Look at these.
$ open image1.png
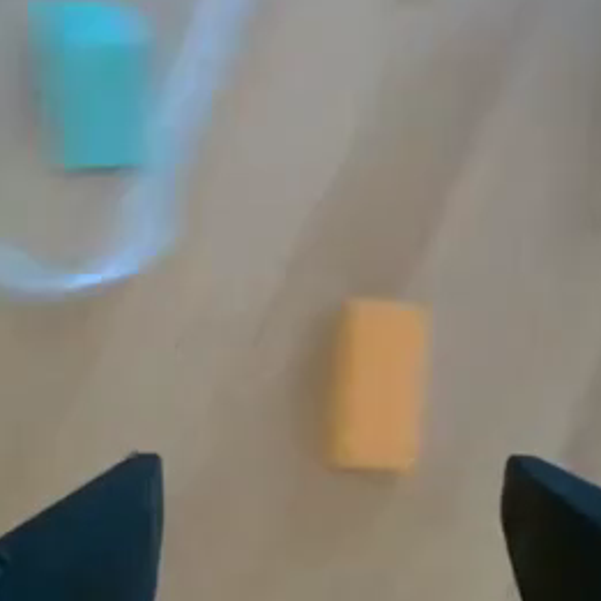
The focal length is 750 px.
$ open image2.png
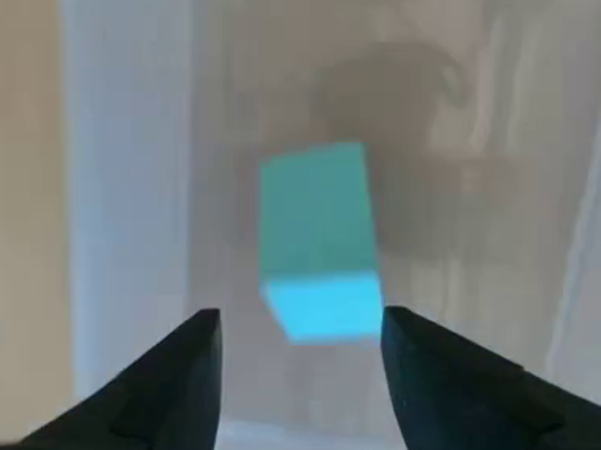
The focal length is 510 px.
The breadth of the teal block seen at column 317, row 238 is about 2.9 centimetres.
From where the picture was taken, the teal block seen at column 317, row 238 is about 12.9 centimetres away.
